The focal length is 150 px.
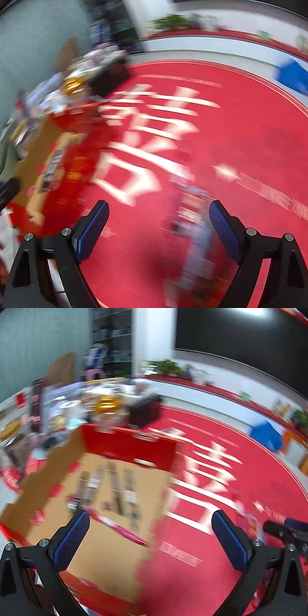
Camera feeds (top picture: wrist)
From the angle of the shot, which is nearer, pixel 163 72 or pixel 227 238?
pixel 227 238

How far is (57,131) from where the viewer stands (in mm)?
384

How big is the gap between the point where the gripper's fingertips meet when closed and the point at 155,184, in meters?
0.093

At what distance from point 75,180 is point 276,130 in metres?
0.369

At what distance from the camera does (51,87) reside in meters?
0.466

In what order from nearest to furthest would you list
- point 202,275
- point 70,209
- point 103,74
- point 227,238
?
point 227,238 → point 202,275 → point 70,209 → point 103,74

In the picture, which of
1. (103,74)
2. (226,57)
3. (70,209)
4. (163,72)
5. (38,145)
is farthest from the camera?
(226,57)

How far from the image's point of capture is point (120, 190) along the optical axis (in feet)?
0.761

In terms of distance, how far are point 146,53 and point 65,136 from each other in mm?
1966

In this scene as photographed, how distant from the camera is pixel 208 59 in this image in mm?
1198

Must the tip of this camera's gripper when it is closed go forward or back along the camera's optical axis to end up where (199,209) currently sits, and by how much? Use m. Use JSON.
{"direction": "forward", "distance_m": 0.045}

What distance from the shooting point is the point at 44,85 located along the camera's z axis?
0.454 meters

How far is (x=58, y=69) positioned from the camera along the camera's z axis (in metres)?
1.383

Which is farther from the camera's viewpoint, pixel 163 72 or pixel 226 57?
pixel 226 57

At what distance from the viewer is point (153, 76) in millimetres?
414

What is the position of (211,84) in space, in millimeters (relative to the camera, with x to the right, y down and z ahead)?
(140, -176, 314)

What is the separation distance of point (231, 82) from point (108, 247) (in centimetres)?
43.4

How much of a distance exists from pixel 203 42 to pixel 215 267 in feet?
5.771

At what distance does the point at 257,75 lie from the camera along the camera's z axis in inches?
11.46

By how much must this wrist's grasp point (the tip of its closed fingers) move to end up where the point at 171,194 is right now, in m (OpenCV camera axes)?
(0.020, 0.014, 0.076)

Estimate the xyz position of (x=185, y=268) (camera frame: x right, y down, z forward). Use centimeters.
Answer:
(3.9, 14.4, 13.9)

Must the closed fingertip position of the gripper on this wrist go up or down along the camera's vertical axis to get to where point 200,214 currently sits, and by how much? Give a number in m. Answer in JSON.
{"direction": "down", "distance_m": 0.033}

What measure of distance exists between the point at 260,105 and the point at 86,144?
1.149 ft

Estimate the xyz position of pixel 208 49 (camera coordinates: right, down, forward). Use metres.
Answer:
(0.580, -1.153, 1.210)

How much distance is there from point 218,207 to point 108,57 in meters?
0.523

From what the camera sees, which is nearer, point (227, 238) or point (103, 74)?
point (227, 238)

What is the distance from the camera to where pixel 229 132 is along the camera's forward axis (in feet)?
0.744
